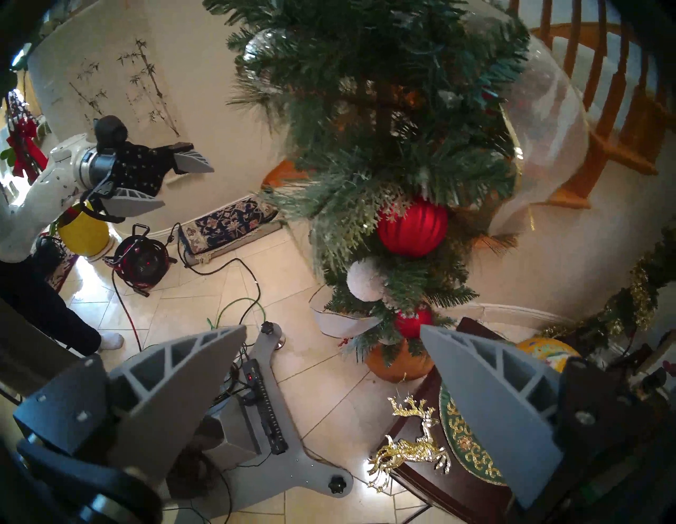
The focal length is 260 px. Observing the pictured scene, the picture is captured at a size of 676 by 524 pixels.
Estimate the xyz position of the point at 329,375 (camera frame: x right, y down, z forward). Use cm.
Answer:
(-1.8, 51.3, 111.5)

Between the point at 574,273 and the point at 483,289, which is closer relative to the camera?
the point at 574,273

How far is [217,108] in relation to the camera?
1.311m

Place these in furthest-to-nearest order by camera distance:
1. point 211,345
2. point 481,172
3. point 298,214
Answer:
point 298,214 > point 481,172 > point 211,345

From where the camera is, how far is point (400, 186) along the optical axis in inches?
9.49

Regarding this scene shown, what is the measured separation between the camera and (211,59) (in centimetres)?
112.4

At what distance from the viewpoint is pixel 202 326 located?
1323 millimetres

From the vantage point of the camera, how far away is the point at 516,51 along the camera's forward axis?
12.6 centimetres

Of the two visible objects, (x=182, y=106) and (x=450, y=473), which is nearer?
(x=450, y=473)

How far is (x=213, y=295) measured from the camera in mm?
1451

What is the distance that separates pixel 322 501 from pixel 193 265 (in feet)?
4.771

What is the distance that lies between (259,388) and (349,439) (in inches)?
15.99

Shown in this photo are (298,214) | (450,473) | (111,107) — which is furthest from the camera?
(111,107)

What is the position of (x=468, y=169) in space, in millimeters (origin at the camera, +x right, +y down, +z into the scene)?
(113, -75, 207)

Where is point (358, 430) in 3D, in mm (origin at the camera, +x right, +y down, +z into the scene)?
(98, 676, 961)

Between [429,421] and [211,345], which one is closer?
[211,345]

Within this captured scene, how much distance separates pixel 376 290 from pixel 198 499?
1043 millimetres

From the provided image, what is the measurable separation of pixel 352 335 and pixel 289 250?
117.5cm

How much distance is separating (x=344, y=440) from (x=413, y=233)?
1.007 meters

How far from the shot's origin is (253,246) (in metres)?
1.685

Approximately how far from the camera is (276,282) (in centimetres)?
147.8

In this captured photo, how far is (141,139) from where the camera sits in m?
1.224

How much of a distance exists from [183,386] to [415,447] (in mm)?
429
